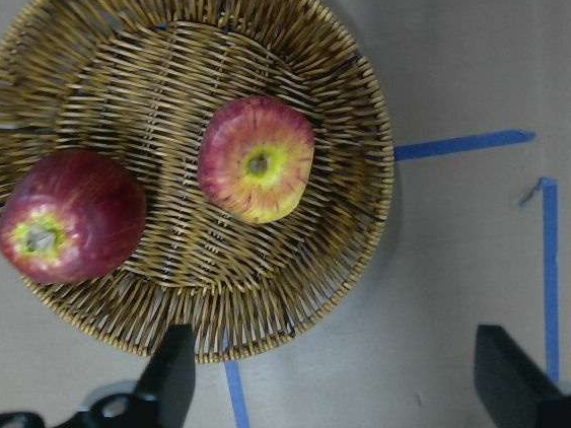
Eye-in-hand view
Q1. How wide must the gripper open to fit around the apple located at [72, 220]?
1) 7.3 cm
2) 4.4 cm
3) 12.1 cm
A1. 1) 7.3 cm

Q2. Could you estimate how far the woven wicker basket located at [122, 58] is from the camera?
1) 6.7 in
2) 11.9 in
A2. 2) 11.9 in

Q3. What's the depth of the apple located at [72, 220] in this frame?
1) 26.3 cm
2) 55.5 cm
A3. 1) 26.3 cm

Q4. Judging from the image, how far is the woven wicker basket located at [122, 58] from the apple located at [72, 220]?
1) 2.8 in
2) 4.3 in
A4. 2) 4.3 in

